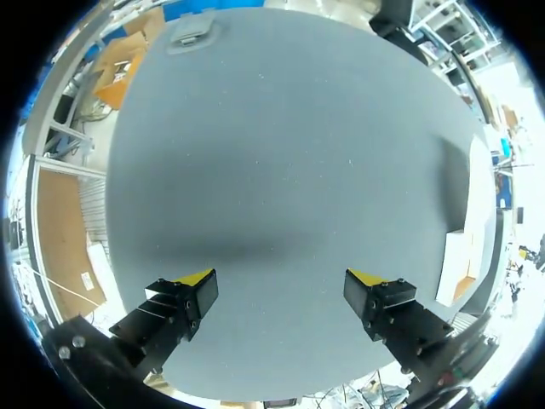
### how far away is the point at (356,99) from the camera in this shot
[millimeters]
188 mm

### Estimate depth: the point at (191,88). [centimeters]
15.4 cm

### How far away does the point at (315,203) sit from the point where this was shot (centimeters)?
17.8 cm

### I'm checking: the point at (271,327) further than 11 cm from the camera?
Yes

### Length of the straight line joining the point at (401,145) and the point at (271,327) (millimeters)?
291 mm

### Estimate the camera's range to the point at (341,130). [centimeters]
18.3 cm

